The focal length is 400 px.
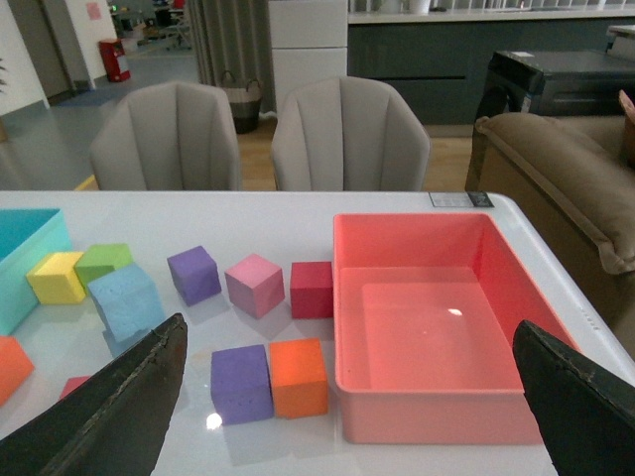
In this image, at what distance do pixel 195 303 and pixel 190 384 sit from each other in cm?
15.0

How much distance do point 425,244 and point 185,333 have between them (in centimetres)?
58.0

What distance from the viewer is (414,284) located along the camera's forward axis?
0.632m

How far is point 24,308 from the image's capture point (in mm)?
584

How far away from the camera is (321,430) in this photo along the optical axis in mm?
435

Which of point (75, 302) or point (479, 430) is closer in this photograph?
point (479, 430)

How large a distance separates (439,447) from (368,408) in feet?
0.354

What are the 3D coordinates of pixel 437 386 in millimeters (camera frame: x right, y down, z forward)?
(143, 173, 472)

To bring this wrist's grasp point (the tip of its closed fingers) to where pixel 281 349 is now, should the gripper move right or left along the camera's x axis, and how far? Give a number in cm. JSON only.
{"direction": "left", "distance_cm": 5.0}

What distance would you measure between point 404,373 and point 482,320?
156mm

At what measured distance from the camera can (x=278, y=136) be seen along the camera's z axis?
3.560ft

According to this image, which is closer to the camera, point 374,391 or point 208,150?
point 374,391

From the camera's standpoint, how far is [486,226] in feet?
1.998

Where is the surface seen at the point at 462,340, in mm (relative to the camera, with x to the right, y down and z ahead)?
(196, 133, 533)

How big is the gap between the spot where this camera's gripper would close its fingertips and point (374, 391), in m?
0.285

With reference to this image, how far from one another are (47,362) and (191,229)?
1.159 feet

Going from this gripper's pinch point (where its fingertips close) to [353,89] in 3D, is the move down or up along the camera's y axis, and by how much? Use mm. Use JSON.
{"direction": "up", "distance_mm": 467}

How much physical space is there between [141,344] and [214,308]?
0.540m

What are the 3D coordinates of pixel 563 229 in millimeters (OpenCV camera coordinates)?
(708, -38, 1133)

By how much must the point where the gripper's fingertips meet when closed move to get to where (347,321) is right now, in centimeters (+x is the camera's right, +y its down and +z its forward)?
(3.5, 9.1, 46.5)

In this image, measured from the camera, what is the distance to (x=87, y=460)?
0.063m

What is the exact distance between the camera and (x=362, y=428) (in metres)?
0.399

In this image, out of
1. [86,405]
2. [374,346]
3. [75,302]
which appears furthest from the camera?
[75,302]

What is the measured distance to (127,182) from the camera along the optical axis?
3.966ft

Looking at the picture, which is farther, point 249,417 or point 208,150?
point 208,150

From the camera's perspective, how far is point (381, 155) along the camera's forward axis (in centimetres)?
119.5

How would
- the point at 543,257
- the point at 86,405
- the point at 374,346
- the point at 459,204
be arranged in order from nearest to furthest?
the point at 86,405 → the point at 374,346 → the point at 543,257 → the point at 459,204
